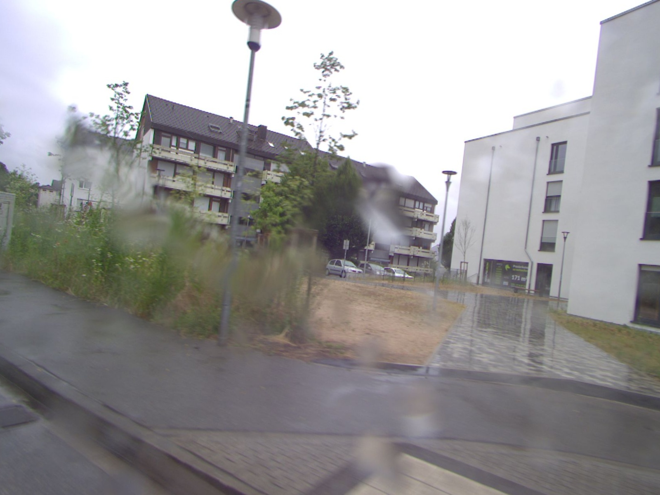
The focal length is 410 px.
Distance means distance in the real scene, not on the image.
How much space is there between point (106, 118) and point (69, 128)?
7.65m

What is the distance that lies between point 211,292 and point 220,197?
40.6m

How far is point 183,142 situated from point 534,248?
35256mm

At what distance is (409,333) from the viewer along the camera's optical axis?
28.1 ft

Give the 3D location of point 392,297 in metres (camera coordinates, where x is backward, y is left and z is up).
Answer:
(-17.55, -2.76, -2.09)

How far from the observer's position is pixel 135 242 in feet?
26.5

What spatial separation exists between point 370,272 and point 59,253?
22029 mm

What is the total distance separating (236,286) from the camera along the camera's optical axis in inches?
250

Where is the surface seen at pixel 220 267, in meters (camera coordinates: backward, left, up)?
(-6.77, 1.78, -0.32)

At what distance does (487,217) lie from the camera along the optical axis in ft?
119

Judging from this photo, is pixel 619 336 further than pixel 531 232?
No

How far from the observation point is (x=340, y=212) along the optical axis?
144ft

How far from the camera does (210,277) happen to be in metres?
6.52

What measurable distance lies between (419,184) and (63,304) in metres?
64.3

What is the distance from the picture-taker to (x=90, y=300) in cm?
701

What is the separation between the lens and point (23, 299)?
657 cm

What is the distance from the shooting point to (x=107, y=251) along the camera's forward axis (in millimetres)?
7556

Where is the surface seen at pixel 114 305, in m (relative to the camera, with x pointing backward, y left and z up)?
(-6.83, 3.51, -0.91)

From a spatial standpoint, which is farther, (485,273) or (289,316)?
(485,273)

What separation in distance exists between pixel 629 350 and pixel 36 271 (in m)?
14.0

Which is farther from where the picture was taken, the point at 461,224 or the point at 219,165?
the point at 219,165

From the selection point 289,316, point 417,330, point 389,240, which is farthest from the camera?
point 389,240

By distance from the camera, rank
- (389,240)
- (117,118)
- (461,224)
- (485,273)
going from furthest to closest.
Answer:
(389,240) → (461,224) → (485,273) → (117,118)
